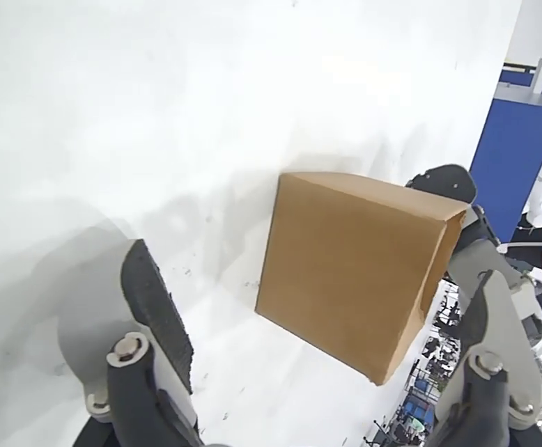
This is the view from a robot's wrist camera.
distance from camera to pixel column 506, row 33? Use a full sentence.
Seen from the camera, pixel column 506, row 33 lies at a depth of 453 mm.
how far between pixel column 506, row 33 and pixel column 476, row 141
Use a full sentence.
The vector from pixel column 506, row 33 to pixel column 476, row 141 has a length of 164 mm.
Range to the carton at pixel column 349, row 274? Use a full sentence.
Looking through the camera, the carton at pixel column 349, row 274 is about 151 mm away.
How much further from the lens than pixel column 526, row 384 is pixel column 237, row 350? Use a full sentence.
How much farther pixel column 237, row 350 is than pixel column 526, row 384 from the camera: 115 mm.
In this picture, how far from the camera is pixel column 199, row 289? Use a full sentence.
The camera is separated from pixel column 199, row 289 by 147 mm.
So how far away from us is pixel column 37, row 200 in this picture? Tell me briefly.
Pixel column 37, row 200 sits 88 mm from the camera.
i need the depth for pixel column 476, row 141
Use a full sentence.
Along the camera's viewing axis, pixel column 476, row 141 is 549 mm out.
